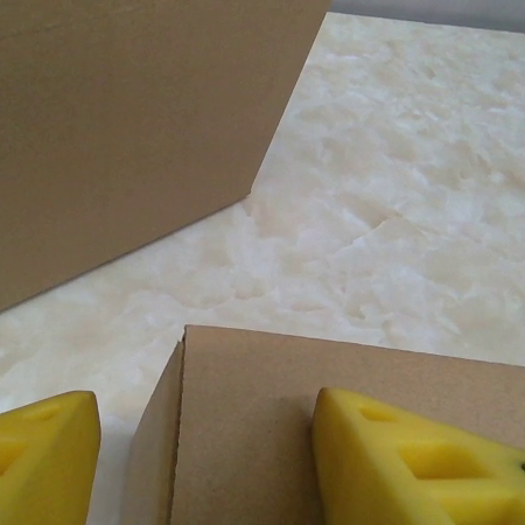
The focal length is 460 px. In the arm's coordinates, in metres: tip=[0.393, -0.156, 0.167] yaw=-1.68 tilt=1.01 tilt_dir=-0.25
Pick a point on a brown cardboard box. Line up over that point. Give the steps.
Brown cardboard box: pixel (222, 454)
Spot straight below the gripper: (204, 418)
Error right in the picture ≈ 0.004 m
Error up in the picture ≈ -0.007 m
Picture right, in the arm's axes = (cos(yaw), sin(yaw)) = (cos(-1.68), sin(-1.68)) = (-0.109, -0.994)
Picture up, in the arm's axes = (-sin(yaw), cos(yaw)) = (0.994, -0.109)
Move = error right × picture right + error up × picture up = 0.004 × (-0.109, -0.994) + (-0.007) × (0.994, -0.109) = (-0.007, -0.003) m
Goal = tip + move = (0.393, -0.156) + (-0.007, -0.003) = (0.386, -0.159) m
Distance to move = √((-0.007)² + (-0.003)²) = 0.008 m
Lined up before the move (within 0.02 m)? 0.008 < 0.02, so yes
